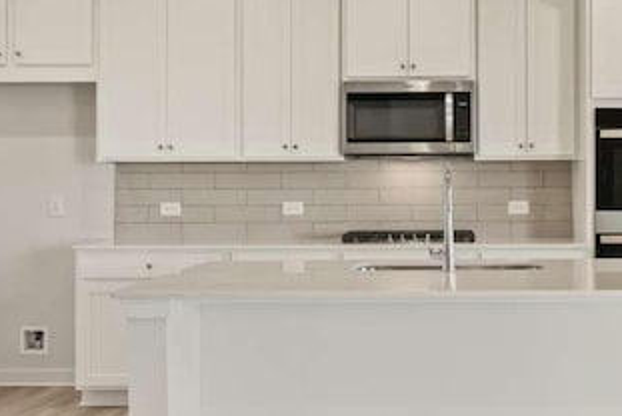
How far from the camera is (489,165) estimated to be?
5.31 meters

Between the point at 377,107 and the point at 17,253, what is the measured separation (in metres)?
2.36

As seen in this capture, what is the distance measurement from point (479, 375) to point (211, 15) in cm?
298

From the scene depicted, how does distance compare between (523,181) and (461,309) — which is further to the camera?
(523,181)

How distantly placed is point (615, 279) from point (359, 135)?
2403mm

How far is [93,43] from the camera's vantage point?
5271 millimetres

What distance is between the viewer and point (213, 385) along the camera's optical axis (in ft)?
10.0

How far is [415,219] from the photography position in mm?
5367

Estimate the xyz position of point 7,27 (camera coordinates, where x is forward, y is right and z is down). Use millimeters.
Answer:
(5315, -1689, -1014)

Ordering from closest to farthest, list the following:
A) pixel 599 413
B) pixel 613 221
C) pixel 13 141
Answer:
pixel 599 413 < pixel 613 221 < pixel 13 141

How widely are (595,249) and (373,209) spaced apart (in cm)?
135

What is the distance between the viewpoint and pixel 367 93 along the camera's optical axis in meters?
5.04

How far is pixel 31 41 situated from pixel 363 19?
6.14 feet

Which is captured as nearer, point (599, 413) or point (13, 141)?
point (599, 413)

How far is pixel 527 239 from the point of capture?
5.26 m

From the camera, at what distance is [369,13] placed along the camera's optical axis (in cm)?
500

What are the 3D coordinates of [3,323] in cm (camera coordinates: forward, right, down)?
(565, -182, 69)

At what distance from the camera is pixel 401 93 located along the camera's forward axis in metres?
5.02

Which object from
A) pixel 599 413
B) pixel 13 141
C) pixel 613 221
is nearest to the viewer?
pixel 599 413

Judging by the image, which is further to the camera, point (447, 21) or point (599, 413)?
point (447, 21)

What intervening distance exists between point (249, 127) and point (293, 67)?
16.4 inches

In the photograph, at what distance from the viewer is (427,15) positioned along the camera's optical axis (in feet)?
16.3

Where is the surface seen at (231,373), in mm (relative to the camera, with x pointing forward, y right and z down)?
(3046, -260, 545)
